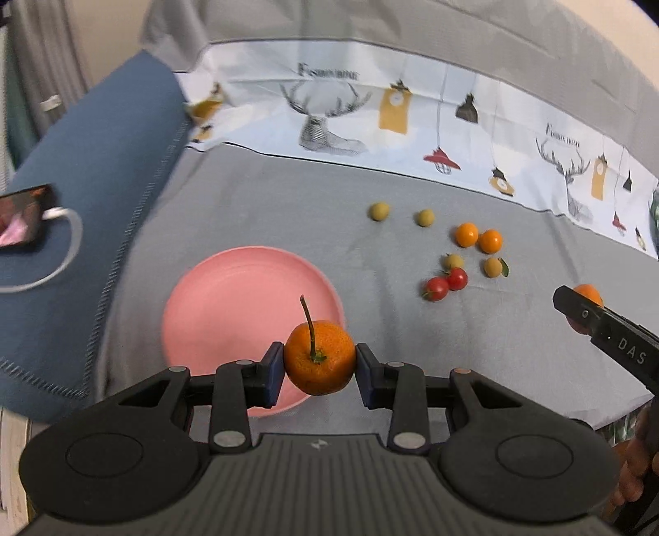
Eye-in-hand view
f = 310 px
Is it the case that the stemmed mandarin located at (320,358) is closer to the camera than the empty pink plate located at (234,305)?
yes
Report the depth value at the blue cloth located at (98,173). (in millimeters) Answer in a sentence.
The z-distance from the camera to the blue cloth located at (98,173) is 282 mm.
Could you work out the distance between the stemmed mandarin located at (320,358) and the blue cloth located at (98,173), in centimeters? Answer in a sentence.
The segment joining the stemmed mandarin located at (320,358) and the blue cloth located at (98,173) has a length of 34.9 cm.
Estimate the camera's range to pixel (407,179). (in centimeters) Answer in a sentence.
In this image, the depth of pixel (407,179) is roughly 50.8 cm.
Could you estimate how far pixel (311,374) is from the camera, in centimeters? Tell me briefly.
Pixel (311,374) sits 12.3 cm from the camera.
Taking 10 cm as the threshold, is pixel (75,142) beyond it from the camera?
yes
